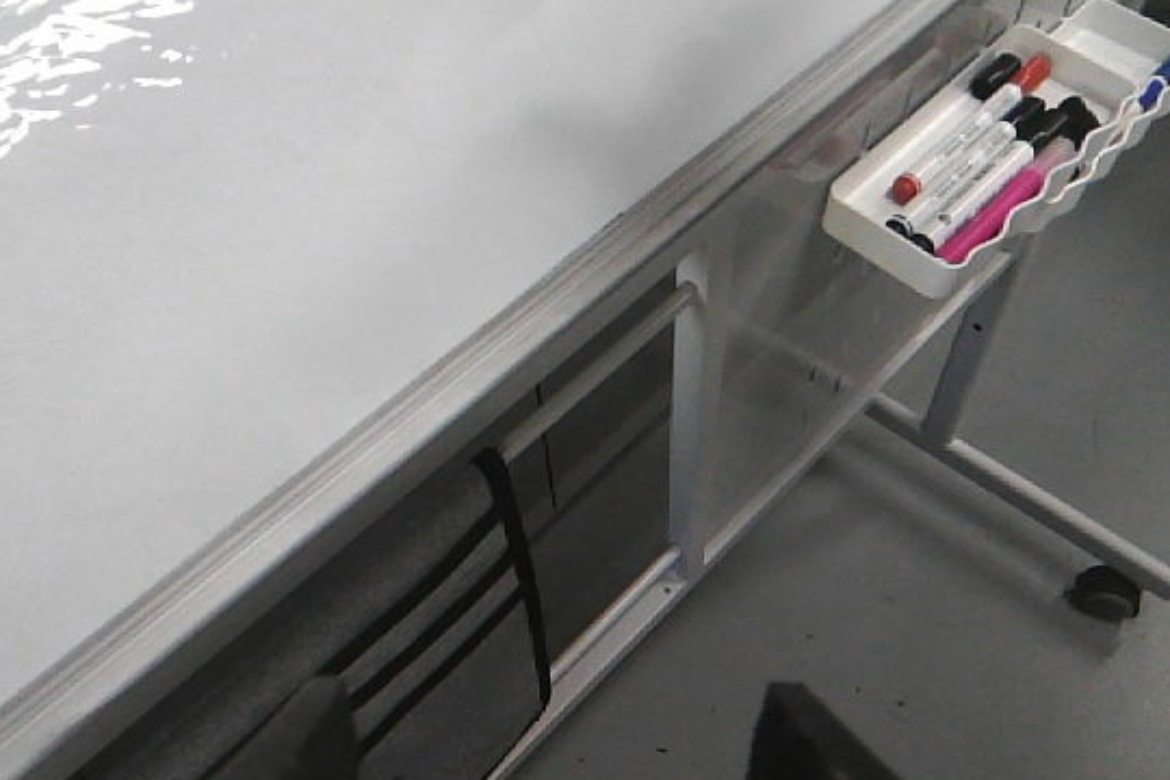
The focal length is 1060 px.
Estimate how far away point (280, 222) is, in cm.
31.5
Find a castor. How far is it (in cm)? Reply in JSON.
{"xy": [1108, 594], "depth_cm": 118.4}
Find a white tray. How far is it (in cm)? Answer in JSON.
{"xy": [1006, 126], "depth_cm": 62.3}
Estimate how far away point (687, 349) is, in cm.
56.8
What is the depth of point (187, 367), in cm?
30.7
